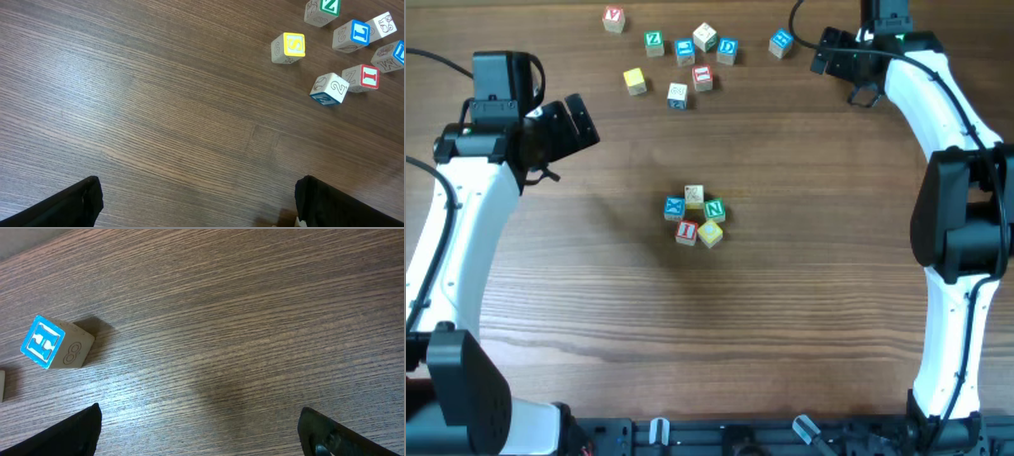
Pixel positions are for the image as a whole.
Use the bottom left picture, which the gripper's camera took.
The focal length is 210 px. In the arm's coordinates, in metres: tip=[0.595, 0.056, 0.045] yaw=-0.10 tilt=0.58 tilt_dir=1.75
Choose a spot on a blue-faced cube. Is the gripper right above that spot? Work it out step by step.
Blue-faced cube: pixel (55, 342)
Where the gripper would land: (213, 399)
Error right in the image ~ -0.105 m
Error up in the image ~ 0.039 m
Image right, in the arm's axes = (cos(yaw), sin(yaw)) = (cos(-0.10), sin(-0.10)) = (0.995, -0.100)
Image up, in the arm's axes = (-sin(yaw), cos(yaw)) = (0.100, 0.995)
Move = error right * image right + error up * image up = -0.105 * (0.995, -0.100) + 0.039 * (0.100, 0.995) = (-0.101, 0.049) m
Goal = tip + move = (0.595, 0.056) + (-0.101, 0.049) = (0.494, 0.105) m
Distance to move = sqrt((-0.101)**2 + 0.049**2) = 0.112 m
Lined up (within 0.02 m)? 0.112 >= 0.02, so no
